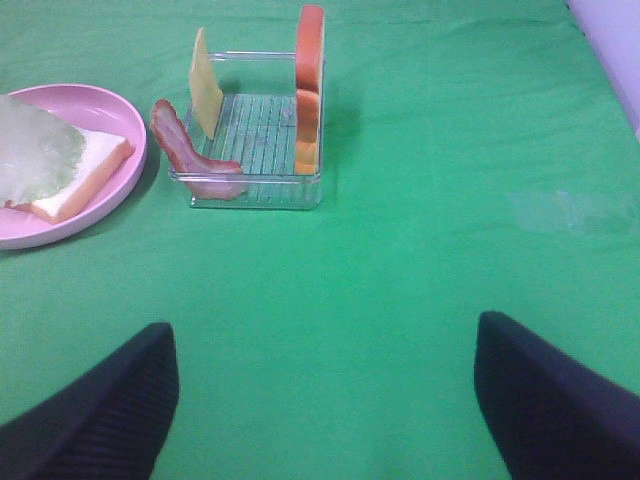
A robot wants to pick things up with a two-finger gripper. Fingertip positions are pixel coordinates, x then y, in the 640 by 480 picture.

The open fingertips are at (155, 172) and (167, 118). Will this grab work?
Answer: No

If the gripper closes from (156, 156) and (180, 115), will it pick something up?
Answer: No

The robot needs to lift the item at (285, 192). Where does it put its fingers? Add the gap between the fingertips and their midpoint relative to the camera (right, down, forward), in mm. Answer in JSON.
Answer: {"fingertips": [[217, 145], [239, 205]], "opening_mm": 83, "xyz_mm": [-87, -46, 473]}

